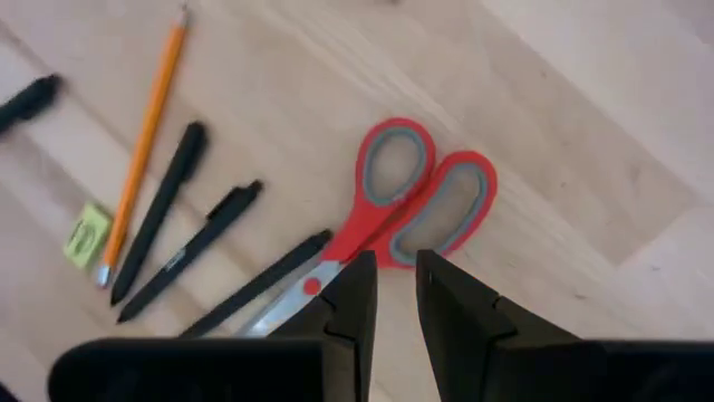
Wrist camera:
Based on this photo, what's the distance between point column 268, row 256 and point column 146, row 300 (cm)? Reply in plain English.
Estimated: 9.1cm.
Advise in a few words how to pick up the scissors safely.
Grip the handles, avoiding the blades
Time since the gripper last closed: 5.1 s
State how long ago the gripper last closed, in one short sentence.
The gripper last closed 5.1 s ago.
Between point column 238, row 297 and the red-handled scissors at pixel column 391, row 212, how far is it (cm)? Reply in plain English.
About 10.9cm apart.
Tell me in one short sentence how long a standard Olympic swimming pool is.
A standard Olympic swimming pool is 50 metres long.
How far does the red-handled scissors at pixel column 391, row 212 lie from the point of view of this shot (cm)? Reply in plain English.
Estimated at 18.5cm.
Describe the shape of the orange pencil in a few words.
Long, thin and straight
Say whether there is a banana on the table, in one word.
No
